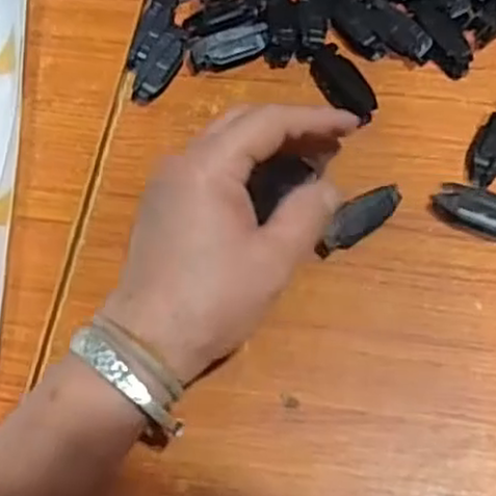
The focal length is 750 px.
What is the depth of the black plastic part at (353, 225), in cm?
38.1
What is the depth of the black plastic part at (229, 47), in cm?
43.8
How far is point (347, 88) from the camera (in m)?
0.417
